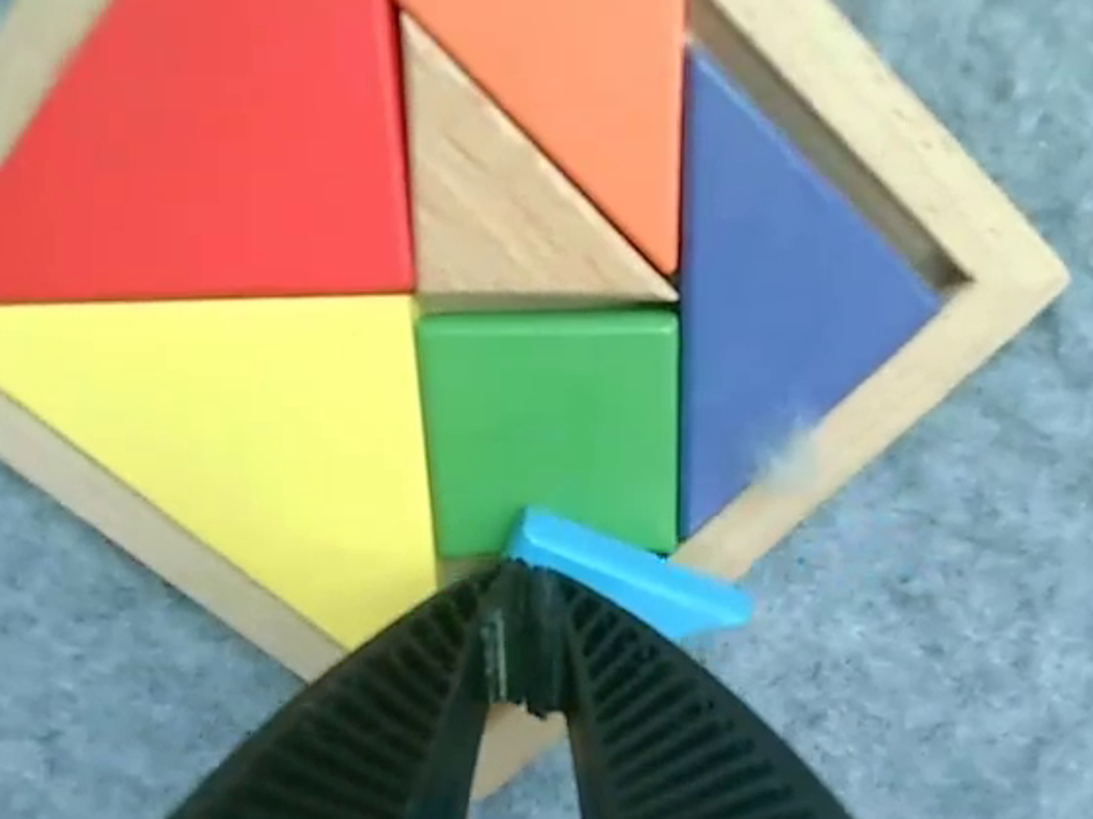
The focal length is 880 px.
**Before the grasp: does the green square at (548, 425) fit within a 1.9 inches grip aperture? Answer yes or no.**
yes

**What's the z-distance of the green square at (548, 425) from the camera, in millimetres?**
Looks like 117 millimetres.

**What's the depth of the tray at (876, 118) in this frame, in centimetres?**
Approximately 10.0 centimetres.

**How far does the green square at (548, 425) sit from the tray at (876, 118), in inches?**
It comes to 2.1 inches.

